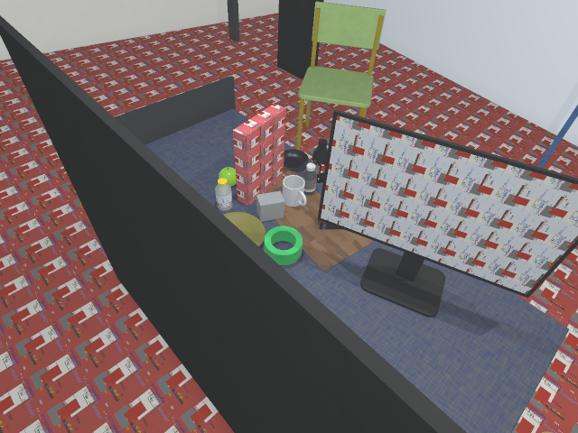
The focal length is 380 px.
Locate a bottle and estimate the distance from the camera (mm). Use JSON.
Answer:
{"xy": [310, 179], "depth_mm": 1278}

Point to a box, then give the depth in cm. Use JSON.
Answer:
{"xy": [259, 152], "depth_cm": 118.1}

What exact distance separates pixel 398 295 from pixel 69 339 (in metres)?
1.393

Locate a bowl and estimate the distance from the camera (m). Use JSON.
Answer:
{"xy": [294, 159], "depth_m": 1.467}

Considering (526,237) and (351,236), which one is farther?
(351,236)

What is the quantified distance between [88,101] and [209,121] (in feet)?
3.094

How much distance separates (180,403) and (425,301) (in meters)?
1.020

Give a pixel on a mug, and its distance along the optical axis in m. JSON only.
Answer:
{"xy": [292, 194], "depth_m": 1.248}

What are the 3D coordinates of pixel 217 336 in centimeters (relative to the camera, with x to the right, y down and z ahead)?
(-15.8, 26.6, 83.0)

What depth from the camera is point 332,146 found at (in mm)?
894

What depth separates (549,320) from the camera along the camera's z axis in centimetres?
103.1

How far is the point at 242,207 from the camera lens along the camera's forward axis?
1279 mm

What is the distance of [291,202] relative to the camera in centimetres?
127.5

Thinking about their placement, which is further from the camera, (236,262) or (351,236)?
(351,236)

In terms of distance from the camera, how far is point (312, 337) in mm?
450

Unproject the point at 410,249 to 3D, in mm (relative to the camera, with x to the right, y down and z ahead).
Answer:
(322, 87, 997)

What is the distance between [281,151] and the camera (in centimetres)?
129.4

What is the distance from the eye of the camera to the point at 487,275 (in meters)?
0.940

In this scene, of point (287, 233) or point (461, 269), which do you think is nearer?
point (461, 269)

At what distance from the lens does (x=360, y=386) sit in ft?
1.371

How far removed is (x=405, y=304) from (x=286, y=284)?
0.686 m
